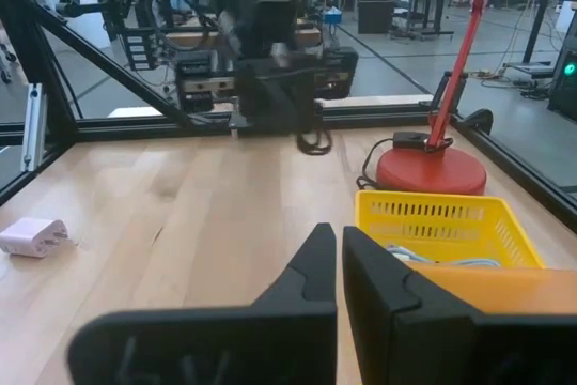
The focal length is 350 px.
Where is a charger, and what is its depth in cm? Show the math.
Pixel: (32, 236)
Endpoints: (31, 255), (34, 218)
Span in pixels = √((34 - 31)² + (255 - 218)²) = 37 px
Actual span ≈ 4.2 cm
Distance = focal length × actual span / span in pixels = 350 × 4.2 / 37 = 39.7 cm
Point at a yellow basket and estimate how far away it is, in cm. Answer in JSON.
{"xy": [453, 228], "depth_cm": 37.7}
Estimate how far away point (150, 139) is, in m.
0.639
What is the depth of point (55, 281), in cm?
34.2
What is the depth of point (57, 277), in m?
0.347
